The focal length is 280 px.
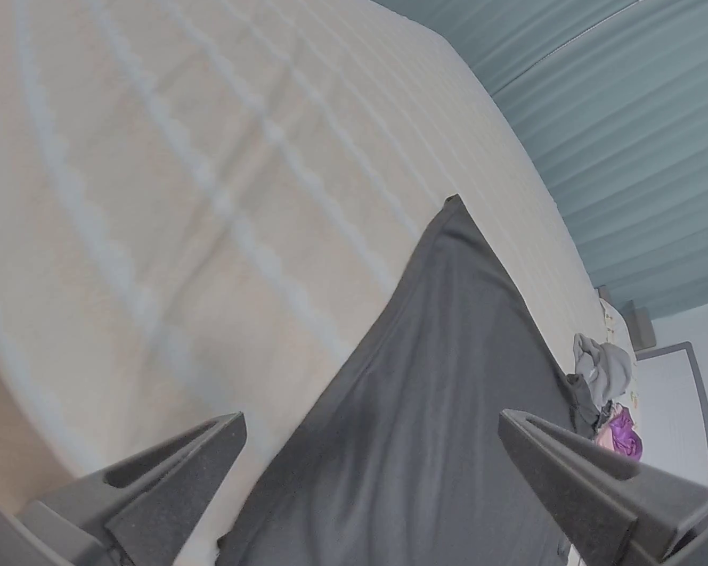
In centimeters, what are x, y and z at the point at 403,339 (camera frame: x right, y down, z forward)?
(4.0, 4.6, 22.1)

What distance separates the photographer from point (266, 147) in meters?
0.20

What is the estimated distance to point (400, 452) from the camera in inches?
7.25

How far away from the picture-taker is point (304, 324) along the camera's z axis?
0.585ft

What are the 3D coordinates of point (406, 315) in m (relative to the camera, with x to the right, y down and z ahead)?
(0.044, 0.028, 0.232)

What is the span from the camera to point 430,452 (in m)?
0.20

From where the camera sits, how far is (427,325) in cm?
24.3

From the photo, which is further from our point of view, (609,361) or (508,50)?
(508,50)

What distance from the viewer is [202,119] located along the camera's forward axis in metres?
0.17

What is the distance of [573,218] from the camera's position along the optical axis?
1268 millimetres

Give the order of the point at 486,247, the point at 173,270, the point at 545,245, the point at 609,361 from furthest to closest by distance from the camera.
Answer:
1. the point at 545,245
2. the point at 609,361
3. the point at 486,247
4. the point at 173,270

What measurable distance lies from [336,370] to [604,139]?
65.47 inches

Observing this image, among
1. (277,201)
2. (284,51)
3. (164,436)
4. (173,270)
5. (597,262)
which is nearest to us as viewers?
(164,436)

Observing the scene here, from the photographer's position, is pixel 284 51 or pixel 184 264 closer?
pixel 184 264

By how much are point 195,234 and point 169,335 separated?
0.199 ft

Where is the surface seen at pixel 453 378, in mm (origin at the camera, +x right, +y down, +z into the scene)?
(92, 91, 242)

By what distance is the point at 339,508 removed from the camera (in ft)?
0.47

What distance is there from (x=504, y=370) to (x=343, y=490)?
24.5 cm

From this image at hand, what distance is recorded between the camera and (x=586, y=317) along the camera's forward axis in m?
0.75

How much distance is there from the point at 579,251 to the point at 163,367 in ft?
6.24

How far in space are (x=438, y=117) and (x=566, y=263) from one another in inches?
26.64

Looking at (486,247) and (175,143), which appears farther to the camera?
(486,247)

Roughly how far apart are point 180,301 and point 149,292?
1.8 cm
